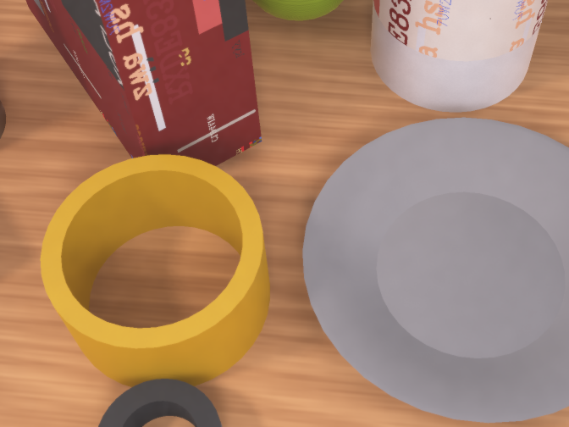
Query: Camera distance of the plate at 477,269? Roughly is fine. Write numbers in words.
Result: forty centimetres
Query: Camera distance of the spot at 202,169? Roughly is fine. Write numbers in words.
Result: thirty-eight centimetres
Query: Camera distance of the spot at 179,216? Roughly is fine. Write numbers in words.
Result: forty-one centimetres
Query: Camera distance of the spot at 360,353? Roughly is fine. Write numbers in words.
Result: thirty-six centimetres
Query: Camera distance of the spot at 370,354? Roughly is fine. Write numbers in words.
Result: thirty-seven centimetres
